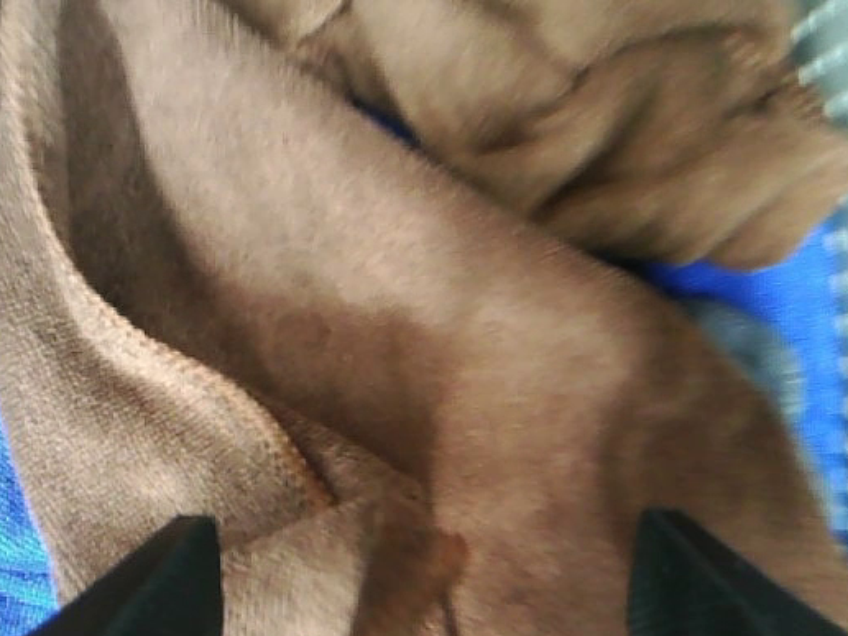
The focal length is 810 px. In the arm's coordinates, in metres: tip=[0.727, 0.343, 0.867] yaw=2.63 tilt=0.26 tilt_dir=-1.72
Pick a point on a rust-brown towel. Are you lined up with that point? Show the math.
Rust-brown towel: pixel (442, 329)
Where the gripper would land: (441, 472)
Gap right in the picture: about -0.001 m
Gap up in the picture: about 0.032 m
Picture right, in the arm's axes = (cos(yaw), sin(yaw)) = (cos(2.63), sin(2.63)) = (-0.872, 0.490)
Picture up, in the arm's axes = (-sin(yaw), cos(yaw)) = (-0.490, -0.872)
Move = gap right * picture right + gap up * picture up = -0.001 * (-0.872, 0.490) + 0.032 * (-0.490, -0.872) = (-0.015, -0.028) m
Target = tip + move = (0.727, 0.343) + (-0.015, -0.028) = (0.712, 0.315) m
Length of the move = sqrt((-0.015)^2 + (-0.028)^2) = 0.032 m
Lined up (within 0.02 m)? 0.032 >= 0.02, so no
